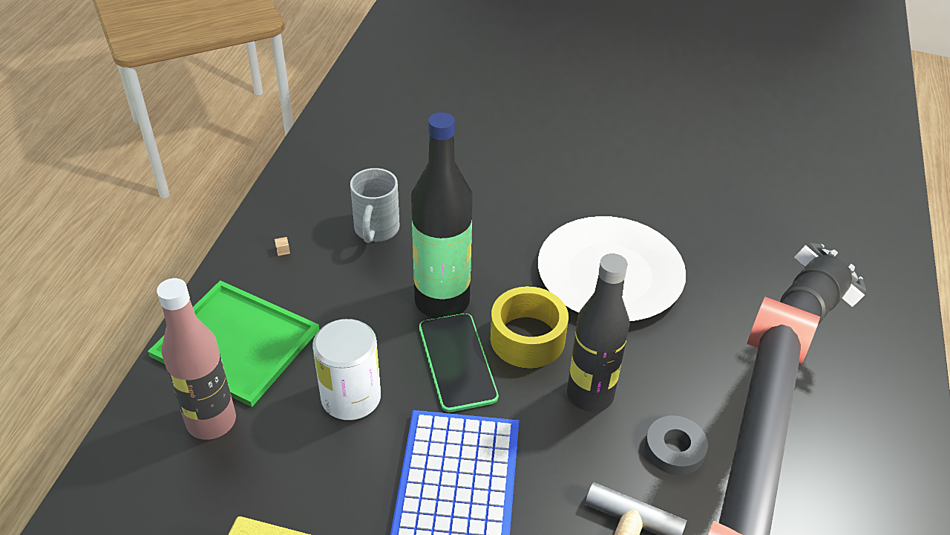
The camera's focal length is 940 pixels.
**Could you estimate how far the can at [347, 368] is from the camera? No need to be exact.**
108 cm

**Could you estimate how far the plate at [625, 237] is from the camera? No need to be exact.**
138 cm

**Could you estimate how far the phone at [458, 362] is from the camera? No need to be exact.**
121 cm

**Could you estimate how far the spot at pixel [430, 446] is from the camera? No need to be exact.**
111 cm

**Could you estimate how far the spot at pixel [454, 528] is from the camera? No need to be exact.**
103 cm

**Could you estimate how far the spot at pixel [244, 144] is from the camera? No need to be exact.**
284 cm

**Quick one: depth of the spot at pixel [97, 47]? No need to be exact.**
319 cm

